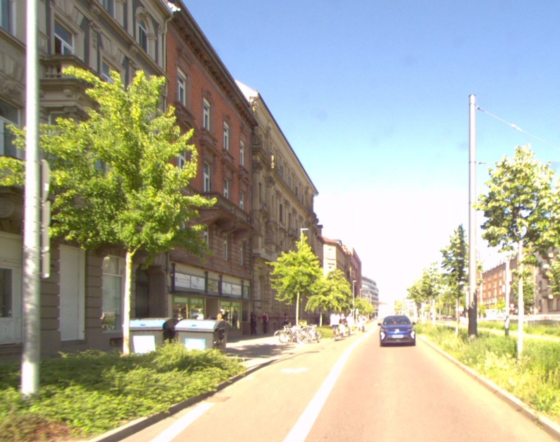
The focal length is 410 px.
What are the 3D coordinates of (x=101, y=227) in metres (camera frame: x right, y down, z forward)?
(-4.02, 0.32, 11.39)

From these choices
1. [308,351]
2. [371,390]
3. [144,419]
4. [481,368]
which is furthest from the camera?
[308,351]

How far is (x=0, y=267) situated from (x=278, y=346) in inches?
452

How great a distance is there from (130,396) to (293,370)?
674 cm

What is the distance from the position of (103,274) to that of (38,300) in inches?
144

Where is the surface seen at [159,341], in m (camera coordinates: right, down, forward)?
(-3.39, 3.58, 12.81)

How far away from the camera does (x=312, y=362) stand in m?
14.6

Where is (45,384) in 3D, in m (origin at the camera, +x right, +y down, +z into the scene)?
(-3.47, 2.56, 6.96)

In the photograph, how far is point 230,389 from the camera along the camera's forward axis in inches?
392

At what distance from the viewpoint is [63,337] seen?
16120 millimetres

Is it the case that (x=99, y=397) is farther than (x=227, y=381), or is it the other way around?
(x=227, y=381)

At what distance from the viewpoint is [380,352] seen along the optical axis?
663 inches

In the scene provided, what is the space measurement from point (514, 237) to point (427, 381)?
4503mm

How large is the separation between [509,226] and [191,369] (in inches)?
327

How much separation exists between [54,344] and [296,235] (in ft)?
108

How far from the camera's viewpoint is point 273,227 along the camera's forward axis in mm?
38692

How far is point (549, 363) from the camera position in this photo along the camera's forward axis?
316 inches

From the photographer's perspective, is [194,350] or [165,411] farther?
[194,350]

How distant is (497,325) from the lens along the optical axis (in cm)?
3908

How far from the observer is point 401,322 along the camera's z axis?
21.1 m

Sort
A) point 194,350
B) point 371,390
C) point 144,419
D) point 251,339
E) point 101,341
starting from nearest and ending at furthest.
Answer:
point 144,419 < point 371,390 < point 194,350 < point 101,341 < point 251,339

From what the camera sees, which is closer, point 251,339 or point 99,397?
point 99,397

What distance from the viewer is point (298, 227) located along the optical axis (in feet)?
167
